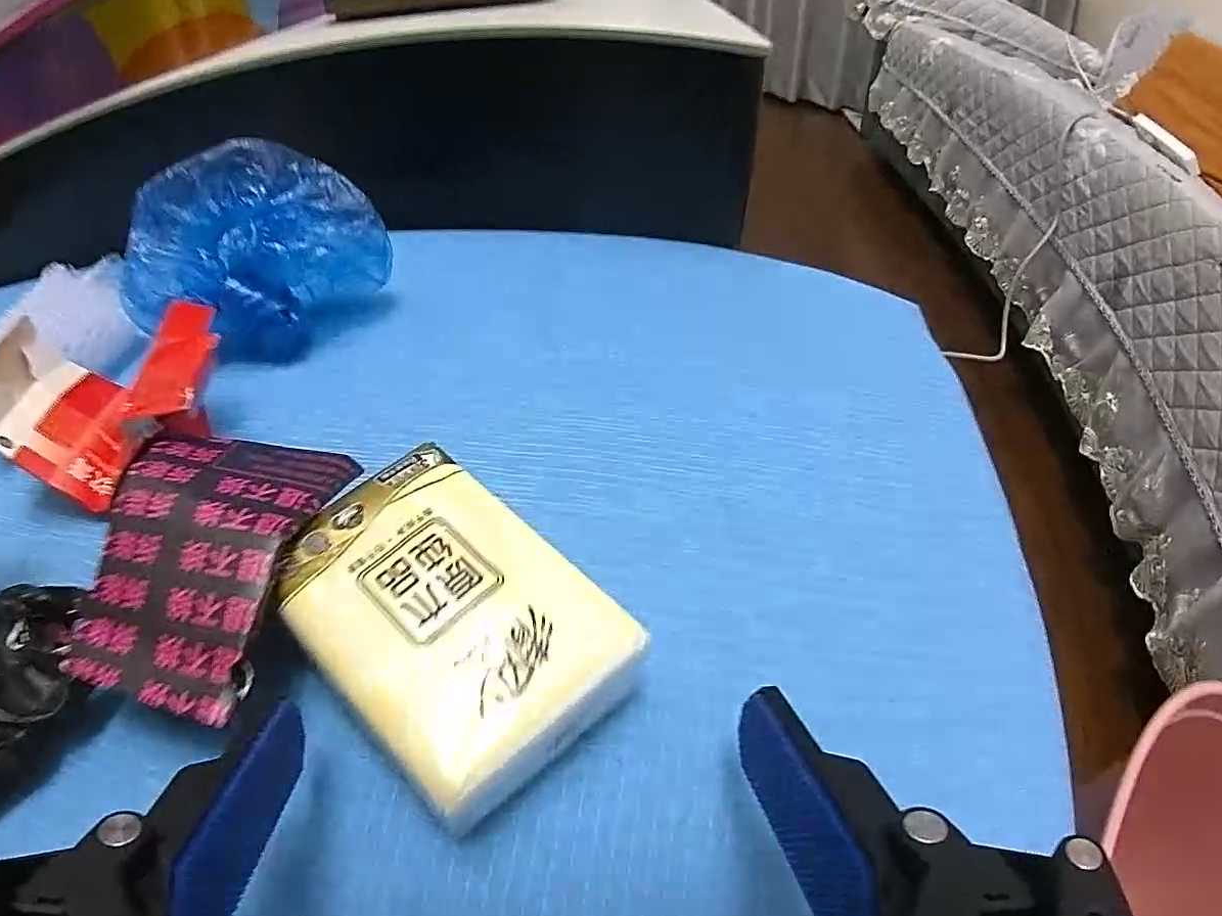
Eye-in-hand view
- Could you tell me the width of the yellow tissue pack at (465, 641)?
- Looks like 50 millimetres.
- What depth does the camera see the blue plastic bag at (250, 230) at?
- 187 millimetres or so.
